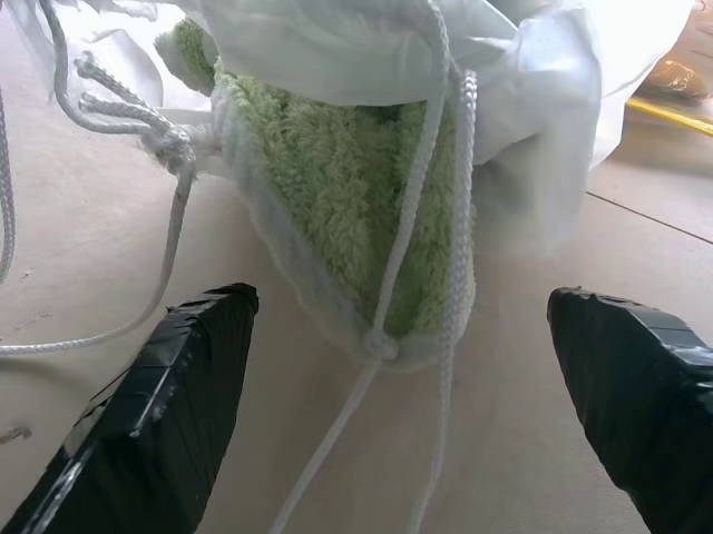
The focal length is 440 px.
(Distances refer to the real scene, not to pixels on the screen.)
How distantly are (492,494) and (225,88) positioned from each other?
0.369ft

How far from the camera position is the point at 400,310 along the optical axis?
9.4 centimetres

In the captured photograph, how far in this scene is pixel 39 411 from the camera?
0.360 ft

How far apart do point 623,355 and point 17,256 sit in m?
0.17

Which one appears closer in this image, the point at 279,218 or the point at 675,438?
the point at 675,438

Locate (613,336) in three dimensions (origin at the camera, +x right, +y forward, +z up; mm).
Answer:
(46, 76, -12)

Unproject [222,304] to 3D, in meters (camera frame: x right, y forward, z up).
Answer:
(-0.024, 0.083, -0.007)

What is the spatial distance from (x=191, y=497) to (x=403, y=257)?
2.27 inches

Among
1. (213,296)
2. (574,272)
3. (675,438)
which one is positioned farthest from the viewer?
(574,272)

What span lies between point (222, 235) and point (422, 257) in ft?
0.28

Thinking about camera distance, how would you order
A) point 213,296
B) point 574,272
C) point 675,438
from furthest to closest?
point 574,272 > point 213,296 > point 675,438

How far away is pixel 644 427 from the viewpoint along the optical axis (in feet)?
0.22

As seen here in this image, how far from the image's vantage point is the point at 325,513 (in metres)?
0.09

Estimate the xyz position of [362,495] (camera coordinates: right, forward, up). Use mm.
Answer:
(3, 97, -51)

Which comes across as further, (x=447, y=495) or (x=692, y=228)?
(x=692, y=228)

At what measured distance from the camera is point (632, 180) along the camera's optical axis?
0.18 meters

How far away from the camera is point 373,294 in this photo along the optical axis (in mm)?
94

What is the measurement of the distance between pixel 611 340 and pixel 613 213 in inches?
4.49

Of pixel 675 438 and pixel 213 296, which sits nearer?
pixel 675 438

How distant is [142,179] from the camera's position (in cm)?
17.0

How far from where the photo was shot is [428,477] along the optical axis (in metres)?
0.10

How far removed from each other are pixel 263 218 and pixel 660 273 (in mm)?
138

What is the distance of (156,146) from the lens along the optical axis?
0.10 metres
